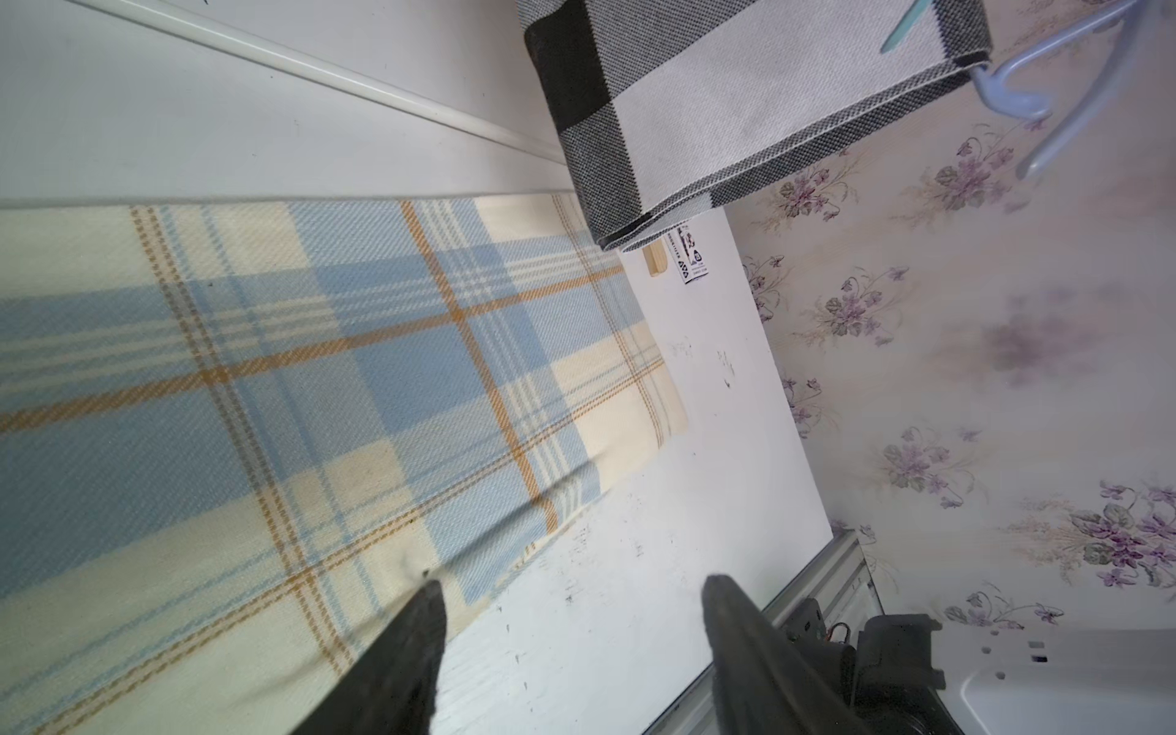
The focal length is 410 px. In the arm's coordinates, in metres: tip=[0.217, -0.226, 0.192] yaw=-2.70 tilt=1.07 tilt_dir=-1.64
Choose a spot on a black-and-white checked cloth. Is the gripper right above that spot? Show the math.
Black-and-white checked cloth: pixel (704, 95)
Going straight down, the gripper lands at: (361, 571)
Offset right in the image ≈ 0.114 m
Offset up in the image ≈ 0.267 m
Image right, in the arm's axes = (cos(yaw), sin(yaw)) = (cos(-2.70), sin(-2.70)) = (-0.904, -0.427)
Image up, in the arm's axes = (-sin(yaw), cos(yaw)) = (0.427, -0.904)
Move = offset right × image right + offset up × image up = 0.114 × (-0.904, -0.427) + 0.267 × (0.427, -0.904) = (0.011, -0.290) m
New position = tip + move = (0.217, -0.226) + (0.011, -0.290) = (0.228, -0.516) m
Length of the move = √(0.011² + (-0.290)²) = 0.290 m
Lined up (within 0.02 m)? 0.290 ≥ 0.02, so no
